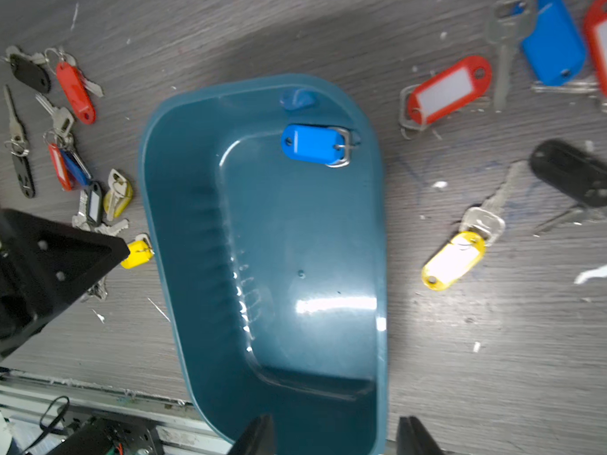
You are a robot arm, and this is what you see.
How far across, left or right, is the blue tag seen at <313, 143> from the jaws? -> left: 2.3 centimetres
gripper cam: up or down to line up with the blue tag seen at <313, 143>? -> up
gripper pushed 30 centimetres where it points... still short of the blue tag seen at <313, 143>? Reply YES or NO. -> NO
